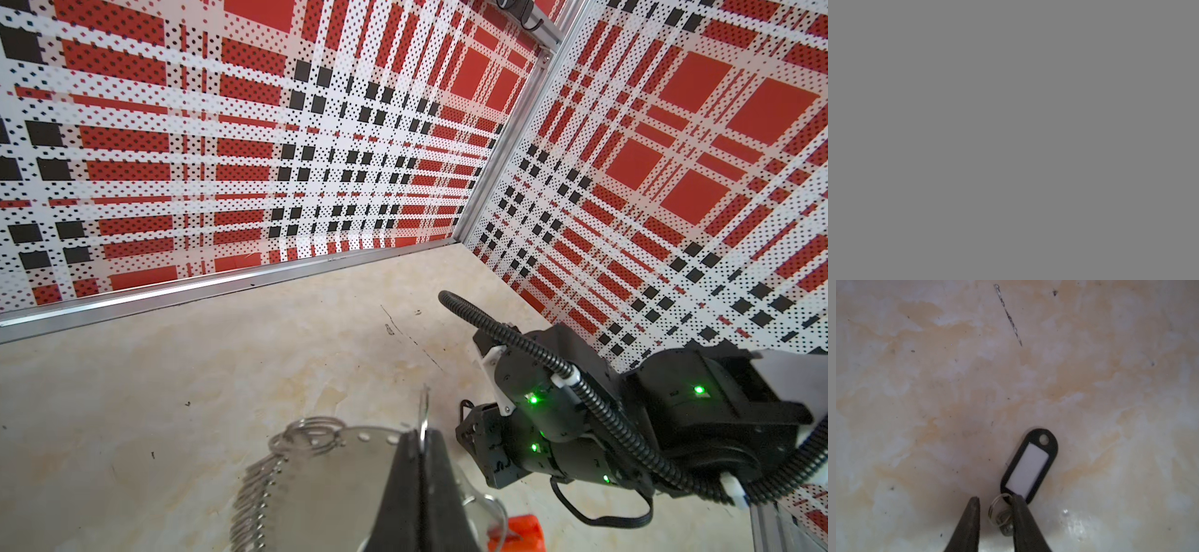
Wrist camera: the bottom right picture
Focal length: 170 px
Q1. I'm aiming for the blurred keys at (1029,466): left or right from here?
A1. right

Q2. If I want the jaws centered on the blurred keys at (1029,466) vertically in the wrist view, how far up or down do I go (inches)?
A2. up: 0.6 inches

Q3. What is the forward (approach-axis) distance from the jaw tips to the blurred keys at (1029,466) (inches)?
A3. 0.7 inches

